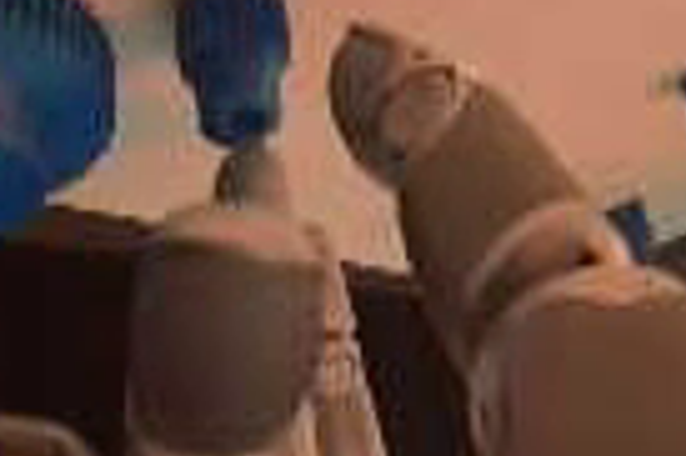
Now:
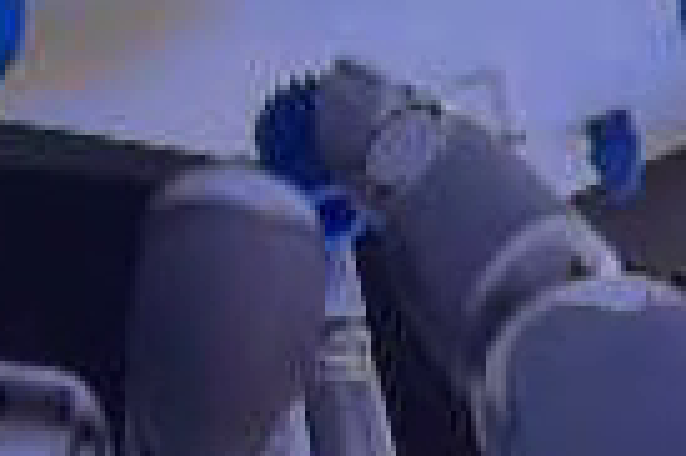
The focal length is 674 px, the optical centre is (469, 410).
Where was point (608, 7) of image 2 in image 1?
[626, 113]
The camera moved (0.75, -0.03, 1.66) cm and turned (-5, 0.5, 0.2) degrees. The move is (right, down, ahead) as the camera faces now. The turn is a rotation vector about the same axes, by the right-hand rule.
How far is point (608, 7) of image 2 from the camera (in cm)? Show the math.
Match in image 1: (626, 113)
Lens distortion: too large to triangulate
Depth by eye ≈ 17.5 cm
